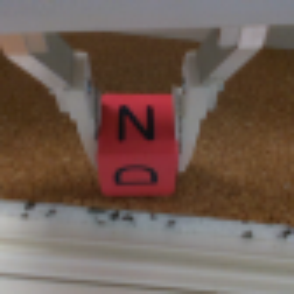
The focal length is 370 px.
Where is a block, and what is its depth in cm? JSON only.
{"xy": [138, 152], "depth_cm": 16.3}
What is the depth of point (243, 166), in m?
0.190
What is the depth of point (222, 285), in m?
0.143
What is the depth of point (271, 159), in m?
0.197
